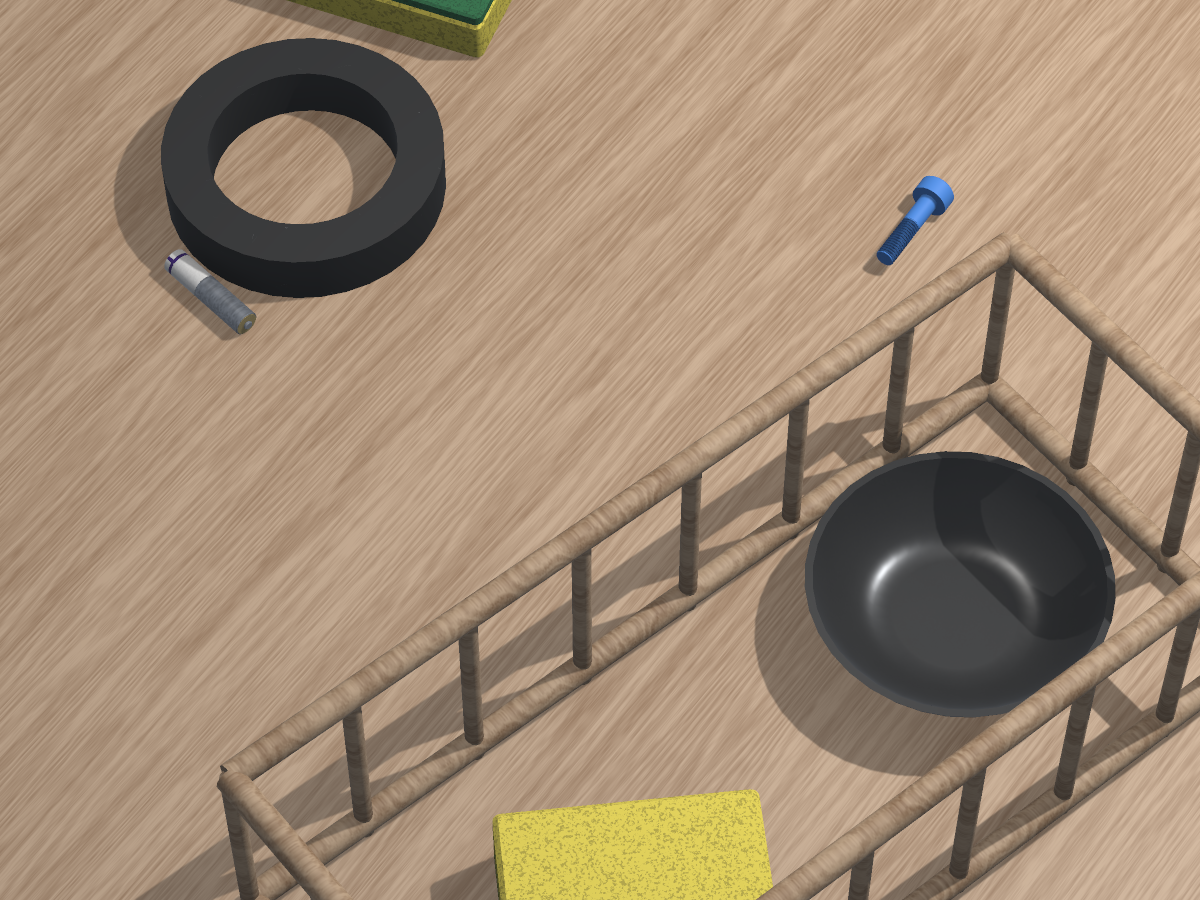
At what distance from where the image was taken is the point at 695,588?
1408 mm

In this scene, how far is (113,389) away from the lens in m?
1.475

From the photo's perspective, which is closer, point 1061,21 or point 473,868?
point 473,868

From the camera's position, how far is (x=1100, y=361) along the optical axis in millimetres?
1380

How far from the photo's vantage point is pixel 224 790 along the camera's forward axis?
4.149ft

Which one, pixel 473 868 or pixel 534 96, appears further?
pixel 534 96

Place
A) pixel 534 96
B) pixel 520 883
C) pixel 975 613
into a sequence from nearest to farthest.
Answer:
pixel 520 883 < pixel 975 613 < pixel 534 96

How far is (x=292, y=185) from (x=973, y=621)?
0.336 meters

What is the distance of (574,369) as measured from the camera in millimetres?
1480

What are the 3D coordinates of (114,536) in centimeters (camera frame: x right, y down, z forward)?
(-18.5, 3.3, 143.8)

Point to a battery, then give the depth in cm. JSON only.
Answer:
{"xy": [210, 291], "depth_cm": 148.8}

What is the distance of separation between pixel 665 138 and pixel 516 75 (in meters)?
0.070

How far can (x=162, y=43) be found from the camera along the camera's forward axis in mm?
1570

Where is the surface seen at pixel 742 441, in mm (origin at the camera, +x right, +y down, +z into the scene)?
(51, -3, 1343)

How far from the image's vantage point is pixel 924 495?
142.9cm

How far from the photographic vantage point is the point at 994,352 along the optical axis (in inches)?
56.84

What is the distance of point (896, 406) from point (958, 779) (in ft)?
0.650

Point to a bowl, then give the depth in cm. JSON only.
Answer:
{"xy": [958, 582], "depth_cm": 142.2}

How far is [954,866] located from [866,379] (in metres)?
0.224
